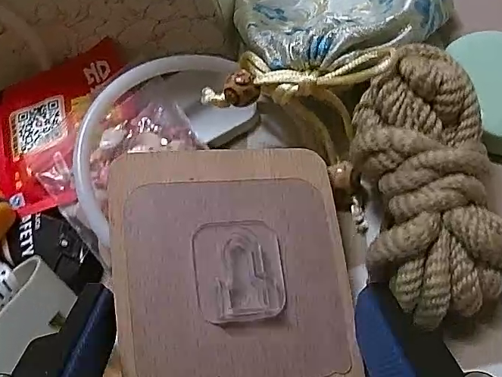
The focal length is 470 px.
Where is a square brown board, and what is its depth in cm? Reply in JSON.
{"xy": [147, 267], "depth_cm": 11.0}
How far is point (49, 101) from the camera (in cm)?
18.1
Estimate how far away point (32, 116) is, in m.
0.179
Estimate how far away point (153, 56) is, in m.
0.188
